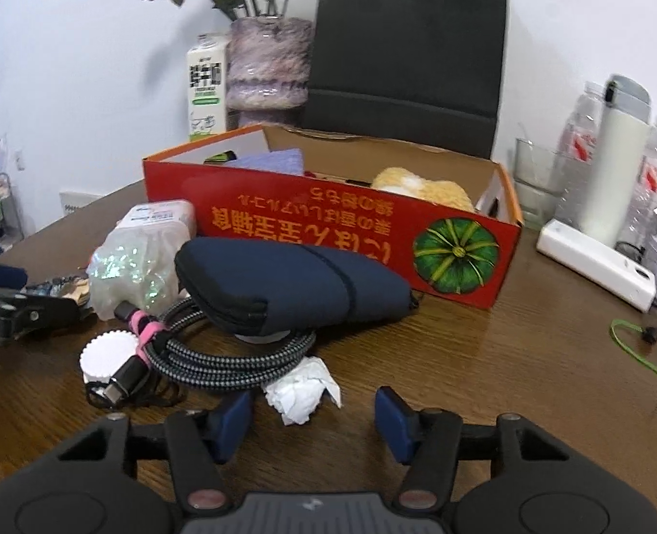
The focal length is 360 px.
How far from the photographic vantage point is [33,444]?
0.121m

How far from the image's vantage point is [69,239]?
320mm

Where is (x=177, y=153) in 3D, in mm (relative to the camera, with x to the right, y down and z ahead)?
(-156, -124, 343)

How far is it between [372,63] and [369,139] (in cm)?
10.7

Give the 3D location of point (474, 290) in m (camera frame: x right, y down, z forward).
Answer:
(0.105, 0.015, 0.243)

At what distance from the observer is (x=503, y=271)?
22.8 centimetres

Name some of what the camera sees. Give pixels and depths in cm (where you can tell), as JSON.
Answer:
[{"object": "crumpled white tissue", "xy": [301, 389], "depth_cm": 15.2}, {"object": "braided grey cable", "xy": [227, 356]}, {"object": "red cardboard box", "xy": [338, 235], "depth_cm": 26.4}]

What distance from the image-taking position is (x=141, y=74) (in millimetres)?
669

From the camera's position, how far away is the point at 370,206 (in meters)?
0.242

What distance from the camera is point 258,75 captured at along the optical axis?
453mm

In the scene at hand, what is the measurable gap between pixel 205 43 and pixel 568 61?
0.566 meters

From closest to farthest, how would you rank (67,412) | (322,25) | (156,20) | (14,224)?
(67,412)
(322,25)
(156,20)
(14,224)

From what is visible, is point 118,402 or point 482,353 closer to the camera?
point 118,402

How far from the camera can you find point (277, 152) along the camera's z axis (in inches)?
16.04

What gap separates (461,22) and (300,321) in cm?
40.9

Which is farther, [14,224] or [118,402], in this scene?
[14,224]

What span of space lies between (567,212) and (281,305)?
0.429m

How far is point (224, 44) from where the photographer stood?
49.0 centimetres
